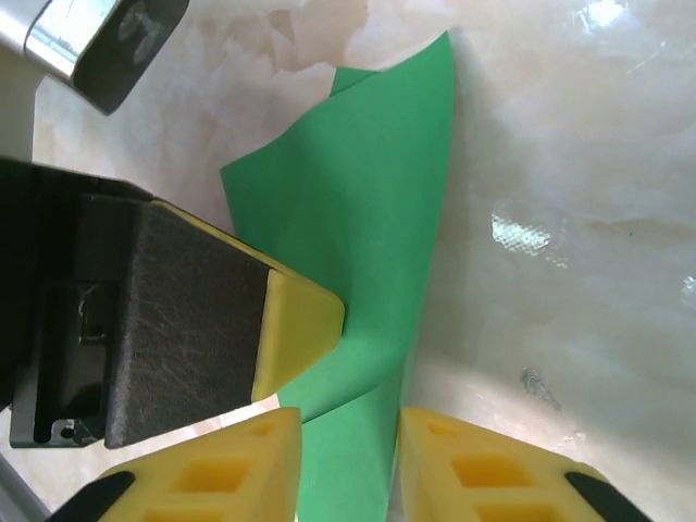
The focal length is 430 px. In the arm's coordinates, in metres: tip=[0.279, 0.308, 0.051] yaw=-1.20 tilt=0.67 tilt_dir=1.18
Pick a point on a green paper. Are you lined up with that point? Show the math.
Green paper: pixel (339, 200)
Where the gripper would land, going straight down: (417, 381)
Error right in the picture ~ -0.024 m
Error up in the picture ~ 0.056 m
Picture right, in the arm's axes = (cos(yaw), sin(yaw)) = (cos(-1.20), sin(-1.20)) = (0.362, -0.932)
Picture up, in the arm's axes = (-sin(yaw), cos(yaw)) = (0.932, 0.362)
Move = error right * picture right + error up * picture up = -0.024 * (0.362, -0.932) + 0.056 * (0.932, 0.362) = (0.044, 0.043) m
Target = tip + move = (0.279, 0.308) + (0.044, 0.043) = (0.323, 0.351) m
Length of the move = sqrt(0.044**2 + 0.043**2) = 0.062 m
Lined up (within 0.02 m)? 0.062 >= 0.02, so no
